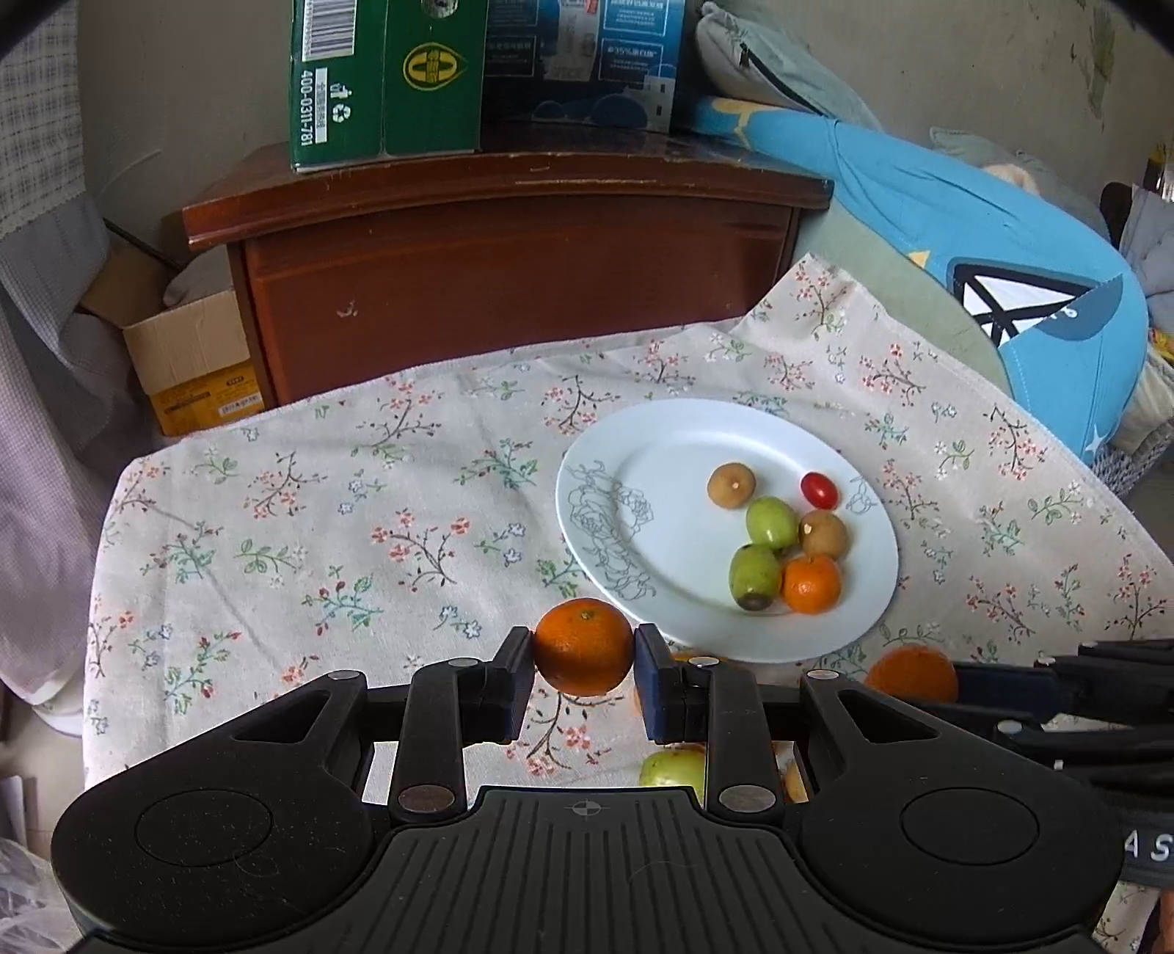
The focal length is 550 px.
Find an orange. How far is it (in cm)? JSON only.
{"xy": [582, 646], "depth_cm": 14.5}
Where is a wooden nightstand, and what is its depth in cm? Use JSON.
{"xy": [513, 257], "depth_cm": 35.0}
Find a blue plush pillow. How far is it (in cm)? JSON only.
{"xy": [990, 243], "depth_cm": 27.7}
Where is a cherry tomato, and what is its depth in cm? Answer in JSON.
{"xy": [819, 489], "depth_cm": 31.8}
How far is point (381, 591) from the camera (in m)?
0.260
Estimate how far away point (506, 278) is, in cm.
36.1
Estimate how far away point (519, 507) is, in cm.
30.8
